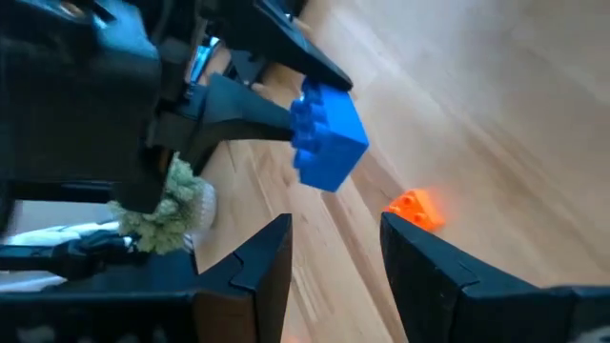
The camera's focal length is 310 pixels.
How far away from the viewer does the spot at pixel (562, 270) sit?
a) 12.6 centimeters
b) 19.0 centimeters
b)
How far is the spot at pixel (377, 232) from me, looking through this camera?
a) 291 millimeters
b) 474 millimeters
a)
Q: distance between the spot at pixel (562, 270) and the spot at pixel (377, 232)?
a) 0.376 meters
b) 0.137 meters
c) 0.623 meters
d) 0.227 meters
b)
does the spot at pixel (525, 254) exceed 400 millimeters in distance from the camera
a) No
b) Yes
a)
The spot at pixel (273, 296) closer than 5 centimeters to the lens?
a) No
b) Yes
a)
